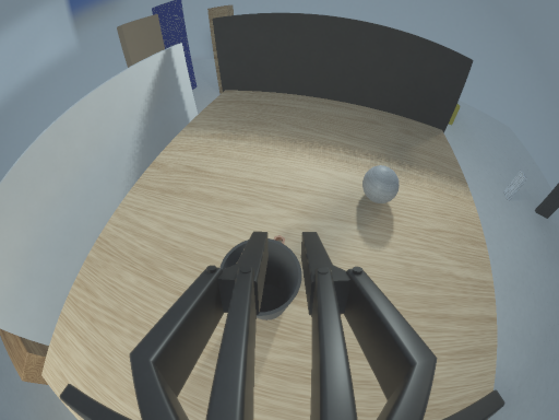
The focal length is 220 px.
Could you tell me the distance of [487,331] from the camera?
0.203m

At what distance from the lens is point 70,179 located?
13.62 inches

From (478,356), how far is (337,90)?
738 mm

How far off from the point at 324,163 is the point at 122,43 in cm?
263.7

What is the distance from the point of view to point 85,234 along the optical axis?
41.6cm

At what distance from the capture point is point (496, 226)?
127.8 cm

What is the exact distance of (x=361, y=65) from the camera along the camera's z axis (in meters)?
0.499

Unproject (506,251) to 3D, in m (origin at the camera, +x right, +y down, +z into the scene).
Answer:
(1.969, 0.356, 1.128)

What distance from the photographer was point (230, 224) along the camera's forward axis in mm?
344

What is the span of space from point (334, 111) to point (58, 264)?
859mm

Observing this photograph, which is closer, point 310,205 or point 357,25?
point 310,205

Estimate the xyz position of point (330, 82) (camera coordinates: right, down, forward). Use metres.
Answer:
(0.155, -0.388, 0.575)

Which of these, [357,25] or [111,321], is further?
[357,25]

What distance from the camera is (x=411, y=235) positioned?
0.325 meters

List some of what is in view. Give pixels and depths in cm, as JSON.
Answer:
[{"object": "ball", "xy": [380, 184], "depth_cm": 32.1}, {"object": "cup", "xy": [274, 277], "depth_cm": 26.0}]

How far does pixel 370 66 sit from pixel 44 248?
973 mm

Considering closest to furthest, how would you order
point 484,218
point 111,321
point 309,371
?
point 309,371, point 111,321, point 484,218

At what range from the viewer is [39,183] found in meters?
0.260
